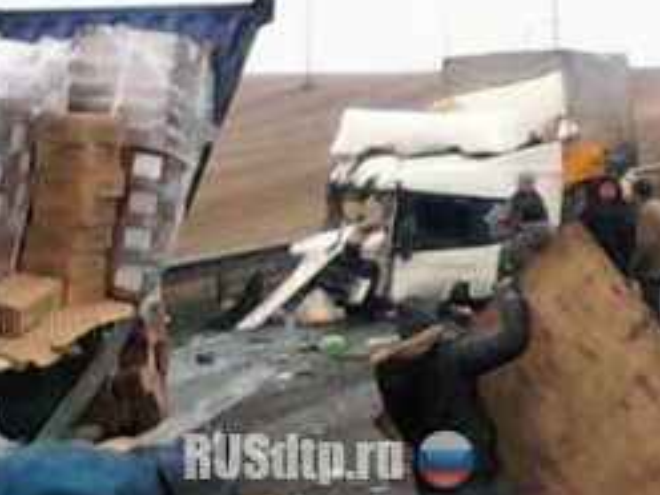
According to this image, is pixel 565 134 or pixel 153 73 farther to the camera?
pixel 565 134

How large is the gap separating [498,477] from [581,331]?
73cm

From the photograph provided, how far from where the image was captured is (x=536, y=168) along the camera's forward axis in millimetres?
23395

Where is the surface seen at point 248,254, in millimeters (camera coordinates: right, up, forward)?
(-1143, -95, 26863)

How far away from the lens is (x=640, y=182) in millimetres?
17750

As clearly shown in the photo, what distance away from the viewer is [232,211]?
43.6 metres

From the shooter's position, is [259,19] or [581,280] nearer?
[581,280]

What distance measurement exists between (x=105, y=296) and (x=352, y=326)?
8623 millimetres

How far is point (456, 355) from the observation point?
7.85m

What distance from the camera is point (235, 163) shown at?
59.0 meters

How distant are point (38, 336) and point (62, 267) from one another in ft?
3.14

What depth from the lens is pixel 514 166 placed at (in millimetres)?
23239

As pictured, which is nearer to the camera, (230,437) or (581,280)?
(581,280)

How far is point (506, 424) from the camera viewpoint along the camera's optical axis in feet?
27.3

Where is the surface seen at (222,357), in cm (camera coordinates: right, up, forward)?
(-117, -120, 2061)

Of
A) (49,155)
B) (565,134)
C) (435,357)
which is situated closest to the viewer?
(435,357)

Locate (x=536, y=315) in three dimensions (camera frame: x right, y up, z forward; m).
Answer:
(0.89, -0.29, 8.22)

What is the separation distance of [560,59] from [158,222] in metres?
20.2

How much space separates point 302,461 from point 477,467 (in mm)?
6060

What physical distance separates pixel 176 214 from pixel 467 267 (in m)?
8.15

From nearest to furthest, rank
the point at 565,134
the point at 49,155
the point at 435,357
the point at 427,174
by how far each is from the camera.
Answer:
1. the point at 435,357
2. the point at 49,155
3. the point at 427,174
4. the point at 565,134

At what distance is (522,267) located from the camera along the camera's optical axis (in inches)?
327

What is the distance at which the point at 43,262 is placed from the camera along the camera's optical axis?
14.0m
